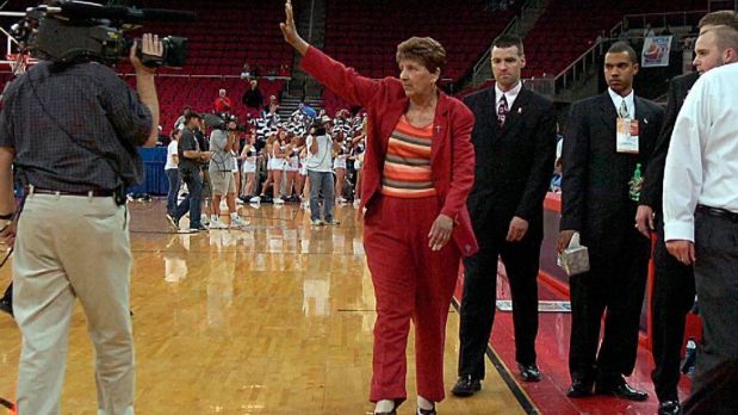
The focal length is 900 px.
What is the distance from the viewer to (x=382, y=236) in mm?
3779

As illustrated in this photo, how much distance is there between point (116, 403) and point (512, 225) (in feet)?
6.53

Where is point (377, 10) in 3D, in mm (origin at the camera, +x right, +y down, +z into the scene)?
(268, -6330, 28875)

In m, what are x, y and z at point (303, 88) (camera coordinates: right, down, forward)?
(-1.88, -3.40, 25.78)

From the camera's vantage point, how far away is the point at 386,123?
12.4ft

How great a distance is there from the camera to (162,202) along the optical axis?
18.3 meters

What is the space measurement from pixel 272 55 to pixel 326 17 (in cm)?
295

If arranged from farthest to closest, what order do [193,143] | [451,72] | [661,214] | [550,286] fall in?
[451,72]
[193,143]
[550,286]
[661,214]

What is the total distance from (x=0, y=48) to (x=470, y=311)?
2382cm

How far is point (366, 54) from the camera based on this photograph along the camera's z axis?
2645cm

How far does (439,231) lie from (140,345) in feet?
7.60

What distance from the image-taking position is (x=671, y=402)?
3844 millimetres

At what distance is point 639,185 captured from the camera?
4.09m

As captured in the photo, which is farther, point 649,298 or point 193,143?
point 193,143

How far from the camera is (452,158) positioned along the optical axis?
12.3 feet

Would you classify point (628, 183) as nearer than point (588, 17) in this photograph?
Yes

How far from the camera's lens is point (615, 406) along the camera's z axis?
4070mm

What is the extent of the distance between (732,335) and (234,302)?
4.39 metres

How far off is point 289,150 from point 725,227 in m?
15.3

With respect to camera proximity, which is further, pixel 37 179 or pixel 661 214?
pixel 661 214

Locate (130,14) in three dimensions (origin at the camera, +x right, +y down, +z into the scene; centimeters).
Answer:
(-83, -67, 312)

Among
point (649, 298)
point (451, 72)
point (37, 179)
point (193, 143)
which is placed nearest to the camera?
point (37, 179)

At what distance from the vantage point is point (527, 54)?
25.1 meters
